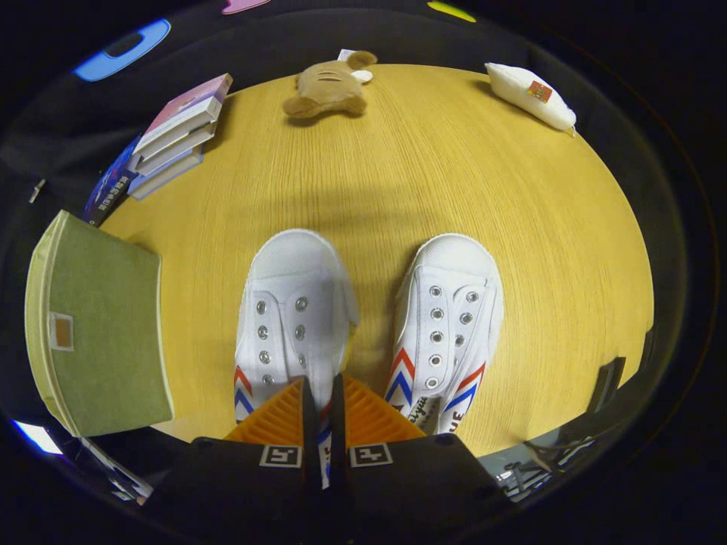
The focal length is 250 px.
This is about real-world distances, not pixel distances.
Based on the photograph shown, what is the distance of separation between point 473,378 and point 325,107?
0.391m

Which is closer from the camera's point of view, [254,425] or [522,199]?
[254,425]

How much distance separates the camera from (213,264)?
25.9 centimetres

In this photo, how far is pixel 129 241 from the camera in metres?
0.290

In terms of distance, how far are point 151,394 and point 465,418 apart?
36.7 centimetres

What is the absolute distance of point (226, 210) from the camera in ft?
0.917

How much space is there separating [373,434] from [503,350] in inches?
6.82

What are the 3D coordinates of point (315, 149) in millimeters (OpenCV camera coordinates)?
(-57, -187, 286)

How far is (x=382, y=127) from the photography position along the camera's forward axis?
0.282 metres

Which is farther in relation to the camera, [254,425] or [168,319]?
[168,319]

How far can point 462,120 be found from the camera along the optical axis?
0.276m

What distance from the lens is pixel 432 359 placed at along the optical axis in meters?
0.155

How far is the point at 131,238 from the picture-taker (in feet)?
0.955

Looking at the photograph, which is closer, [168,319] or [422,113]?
[168,319]

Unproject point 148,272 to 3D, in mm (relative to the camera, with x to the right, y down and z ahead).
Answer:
(-287, -4, 243)

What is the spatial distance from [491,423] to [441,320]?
0.152 meters

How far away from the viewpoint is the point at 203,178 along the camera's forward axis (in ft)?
1.001
